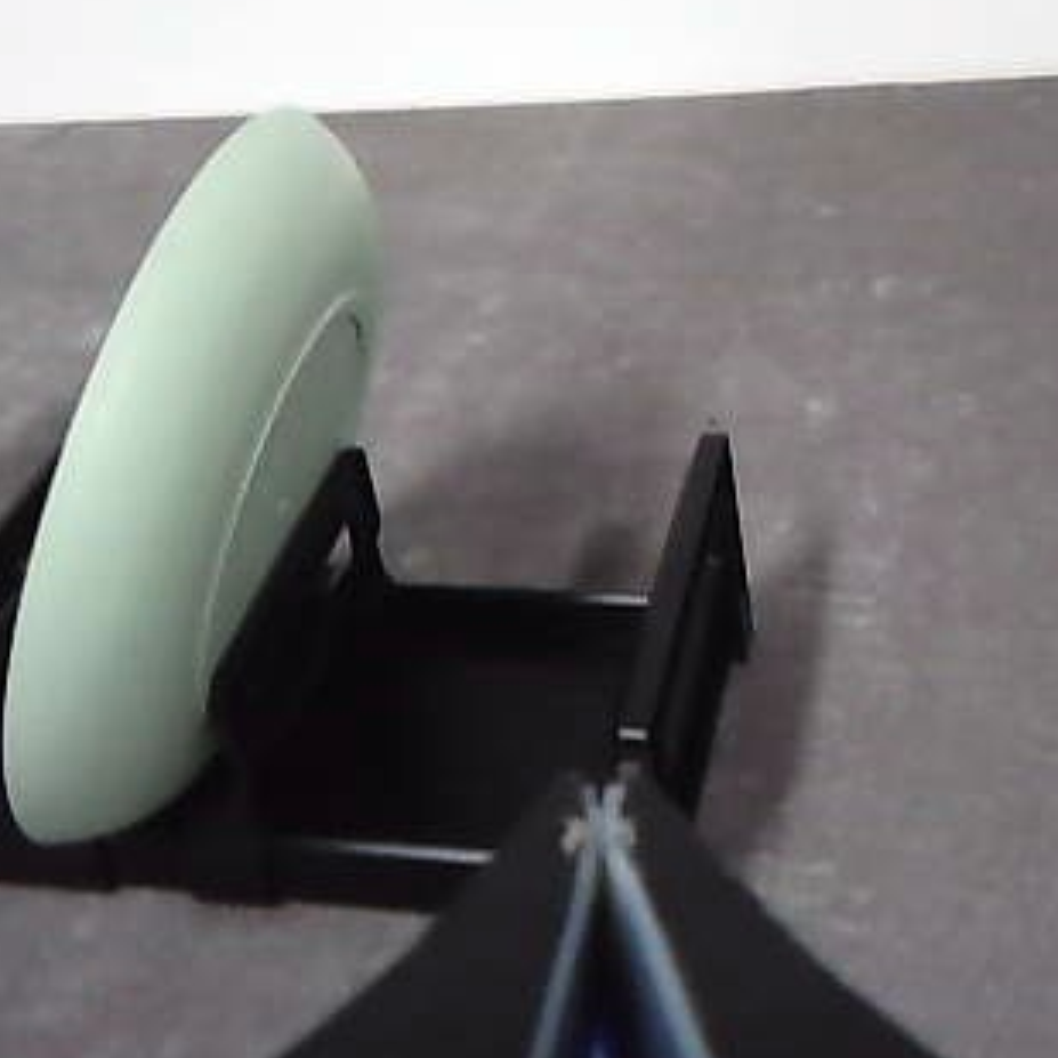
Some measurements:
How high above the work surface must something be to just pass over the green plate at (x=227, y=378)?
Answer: Approximately 192 millimetres.
